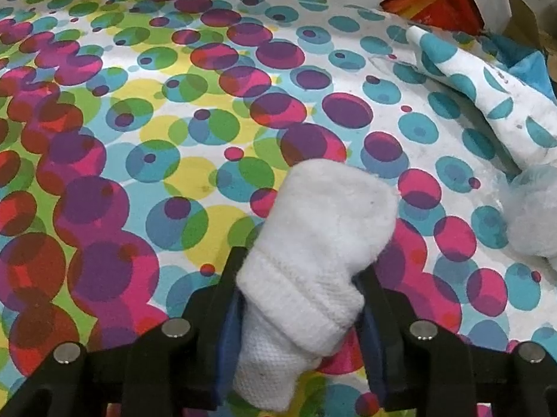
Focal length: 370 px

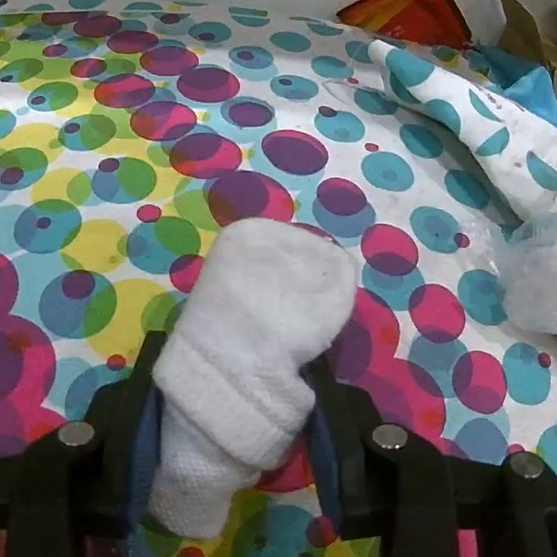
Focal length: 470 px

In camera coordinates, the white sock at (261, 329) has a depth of 9 cm.
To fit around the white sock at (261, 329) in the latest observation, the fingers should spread 3 cm.
